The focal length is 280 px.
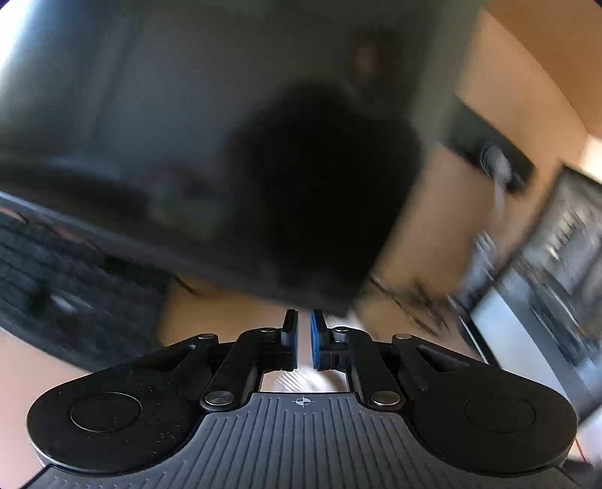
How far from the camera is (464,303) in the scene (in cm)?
53.8

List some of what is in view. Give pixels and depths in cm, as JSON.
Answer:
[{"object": "dark monitor", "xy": [187, 113], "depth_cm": 18.9}]

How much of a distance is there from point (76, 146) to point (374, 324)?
46.5 centimetres

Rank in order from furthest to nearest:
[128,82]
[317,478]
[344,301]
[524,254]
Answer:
[524,254] → [344,301] → [128,82] → [317,478]

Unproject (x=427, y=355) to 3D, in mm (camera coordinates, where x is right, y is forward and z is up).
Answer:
(41, 82, -35)

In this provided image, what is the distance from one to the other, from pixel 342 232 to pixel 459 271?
17.12 inches

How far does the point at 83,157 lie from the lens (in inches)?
7.50

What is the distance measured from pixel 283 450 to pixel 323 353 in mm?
55

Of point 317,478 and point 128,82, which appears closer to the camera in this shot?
point 317,478

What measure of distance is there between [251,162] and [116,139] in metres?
0.12

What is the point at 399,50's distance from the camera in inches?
6.94

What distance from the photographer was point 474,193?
0.45 m

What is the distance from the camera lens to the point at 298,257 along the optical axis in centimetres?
24.8

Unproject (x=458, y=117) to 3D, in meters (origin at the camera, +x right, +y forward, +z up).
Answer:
(0.251, 0.368, 0.210)

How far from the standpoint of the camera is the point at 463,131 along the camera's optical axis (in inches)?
14.91

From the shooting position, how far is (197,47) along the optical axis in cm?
16.5

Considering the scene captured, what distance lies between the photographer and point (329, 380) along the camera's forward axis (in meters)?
0.27
